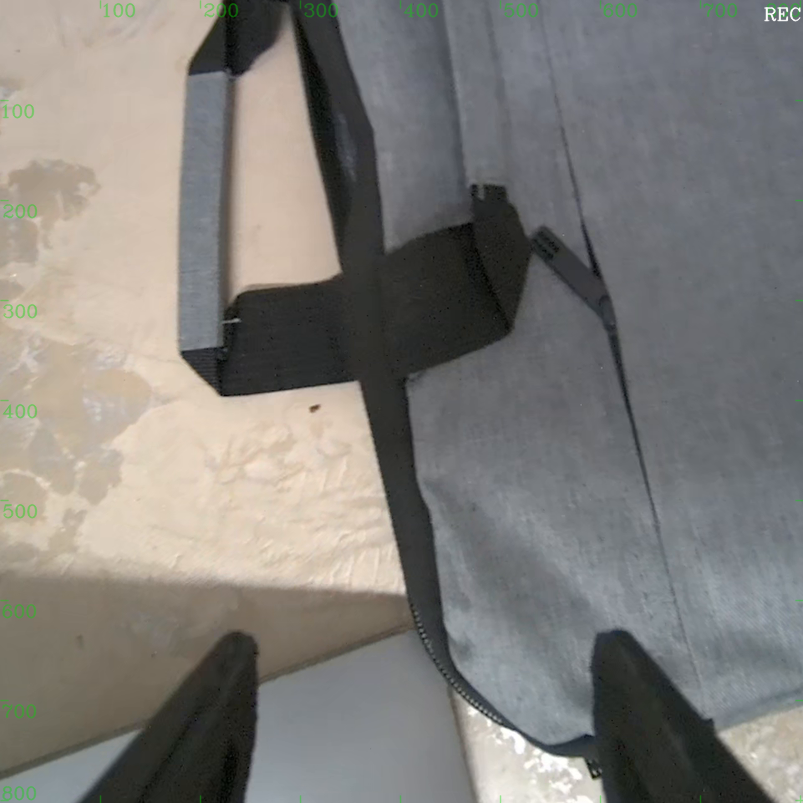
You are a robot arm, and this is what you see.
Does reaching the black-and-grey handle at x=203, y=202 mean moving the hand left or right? left
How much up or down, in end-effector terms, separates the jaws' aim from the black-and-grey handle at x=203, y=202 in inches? up by 1.6 inches
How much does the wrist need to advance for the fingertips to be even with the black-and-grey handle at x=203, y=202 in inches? 6.1 inches
